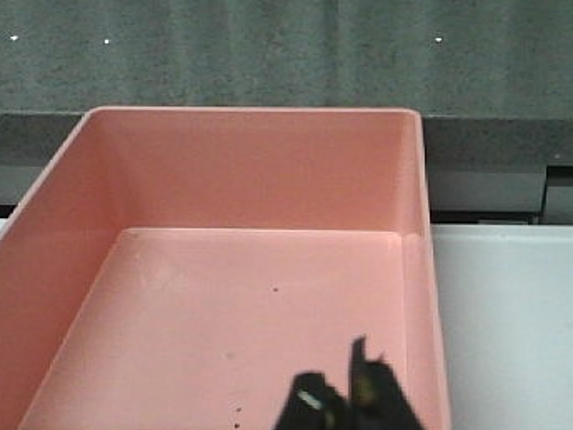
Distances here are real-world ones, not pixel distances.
line length the point at (57, 275) to the point at (290, 77)	25 centimeters.
the point at (282, 100) camera depth	63 centimeters.
estimated 3D distance, the point at (282, 100) to the point at (347, 284)	15 centimeters.
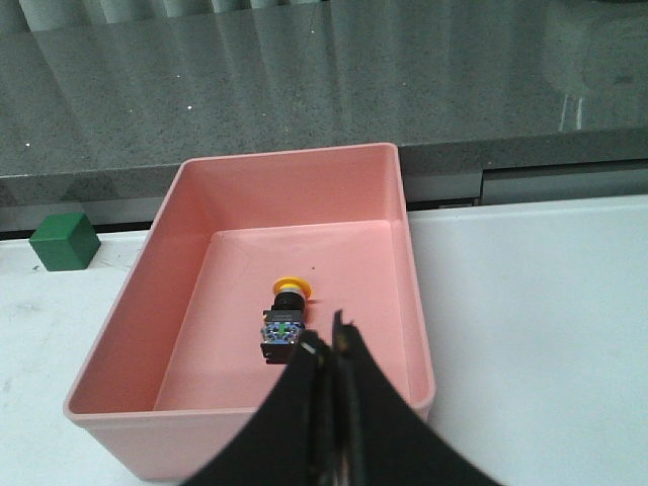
line length the point at (512, 383) to the point at (421, 264)	16 centimeters.
the point at (612, 365) camera depth	42 centimeters.
estimated 3D distance, the point at (539, 100) to the point at (612, 365)	32 centimeters.
